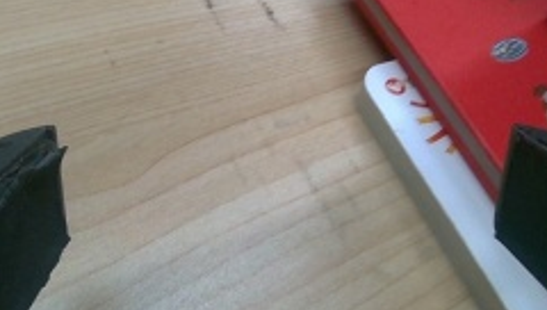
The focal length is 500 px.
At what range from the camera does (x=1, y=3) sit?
0.545 ft

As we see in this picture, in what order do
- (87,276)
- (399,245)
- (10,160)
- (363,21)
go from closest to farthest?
(10,160) < (87,276) < (399,245) < (363,21)

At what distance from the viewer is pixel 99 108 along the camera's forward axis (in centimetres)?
15.2

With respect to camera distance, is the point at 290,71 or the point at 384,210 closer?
the point at 384,210

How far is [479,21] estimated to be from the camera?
17.1 cm

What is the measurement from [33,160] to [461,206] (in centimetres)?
11.4

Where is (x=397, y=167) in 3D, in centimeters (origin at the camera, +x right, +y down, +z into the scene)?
(3.8, 0.4, 15.8)

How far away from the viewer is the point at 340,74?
0.178m

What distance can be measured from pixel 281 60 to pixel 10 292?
4.92 inches

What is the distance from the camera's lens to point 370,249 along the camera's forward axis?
0.474ft

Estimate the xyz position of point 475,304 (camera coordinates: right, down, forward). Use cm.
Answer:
(5.4, 4.0, 14.2)

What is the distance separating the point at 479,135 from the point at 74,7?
14.2cm

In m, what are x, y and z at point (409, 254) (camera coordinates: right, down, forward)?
(0.038, 0.028, 0.146)

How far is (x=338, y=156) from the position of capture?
15.9cm

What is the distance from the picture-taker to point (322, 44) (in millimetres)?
184

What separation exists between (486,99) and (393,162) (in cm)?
3.3

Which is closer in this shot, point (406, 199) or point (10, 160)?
point (10, 160)

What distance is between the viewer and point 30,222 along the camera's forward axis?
0.076m

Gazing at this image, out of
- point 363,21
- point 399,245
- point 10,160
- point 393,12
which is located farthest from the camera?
point 363,21

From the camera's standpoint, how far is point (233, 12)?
0.607 ft

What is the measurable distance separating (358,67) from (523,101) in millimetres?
53

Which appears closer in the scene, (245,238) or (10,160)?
(10,160)

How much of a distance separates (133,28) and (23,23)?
0.125 ft
